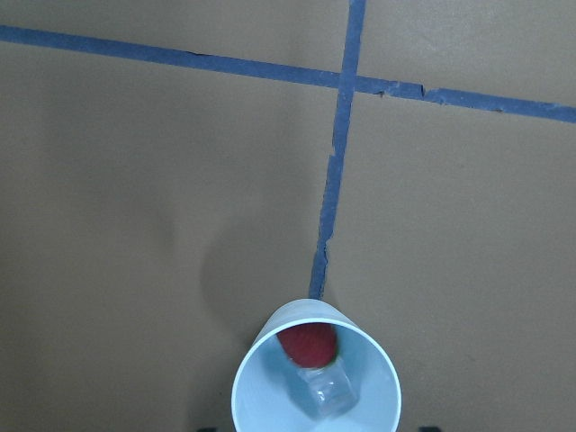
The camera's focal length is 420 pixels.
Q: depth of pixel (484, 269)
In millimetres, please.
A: 270 millimetres, roughly.
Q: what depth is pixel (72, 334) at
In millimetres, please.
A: Pixel (72, 334) sits about 270 millimetres away.
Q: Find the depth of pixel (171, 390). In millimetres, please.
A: The camera is 272 millimetres from pixel (171, 390).
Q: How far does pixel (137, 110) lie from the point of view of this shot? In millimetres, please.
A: Depth: 265 millimetres.
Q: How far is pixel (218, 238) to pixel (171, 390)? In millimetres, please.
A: Somewhere around 104 millimetres.
